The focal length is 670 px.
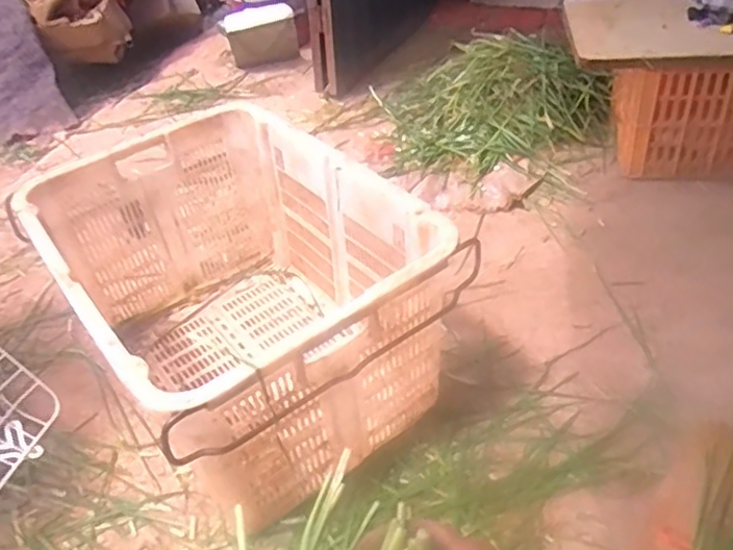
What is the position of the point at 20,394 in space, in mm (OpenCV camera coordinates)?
(-579, 199, 1130)

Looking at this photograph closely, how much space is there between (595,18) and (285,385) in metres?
1.315

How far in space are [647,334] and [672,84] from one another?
63.6cm

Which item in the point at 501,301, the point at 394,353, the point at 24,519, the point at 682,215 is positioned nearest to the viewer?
the point at 394,353

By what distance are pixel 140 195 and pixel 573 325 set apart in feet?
3.079

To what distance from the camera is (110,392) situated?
4.320 ft

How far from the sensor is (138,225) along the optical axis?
1.438 metres

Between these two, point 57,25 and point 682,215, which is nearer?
point 682,215

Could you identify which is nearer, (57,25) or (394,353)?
(394,353)

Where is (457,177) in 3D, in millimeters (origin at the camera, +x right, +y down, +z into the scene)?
(249, -266, 1814)

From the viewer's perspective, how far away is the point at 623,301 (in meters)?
1.402

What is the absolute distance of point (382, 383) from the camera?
1039 millimetres

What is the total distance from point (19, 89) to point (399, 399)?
1988 millimetres

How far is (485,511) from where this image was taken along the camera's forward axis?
40.40 inches

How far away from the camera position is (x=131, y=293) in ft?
4.891

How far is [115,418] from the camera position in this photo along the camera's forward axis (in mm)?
1291

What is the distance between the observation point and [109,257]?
4.672ft

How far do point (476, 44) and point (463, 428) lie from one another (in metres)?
1.428

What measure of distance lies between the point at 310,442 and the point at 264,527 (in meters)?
0.170

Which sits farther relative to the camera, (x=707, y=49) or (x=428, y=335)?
(x=707, y=49)

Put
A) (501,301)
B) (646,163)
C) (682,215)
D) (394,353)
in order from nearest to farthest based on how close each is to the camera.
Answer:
1. (394,353)
2. (501,301)
3. (682,215)
4. (646,163)

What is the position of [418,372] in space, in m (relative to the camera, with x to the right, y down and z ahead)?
(0.083, 0.156, 1.077)

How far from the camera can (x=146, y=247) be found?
147.1 cm
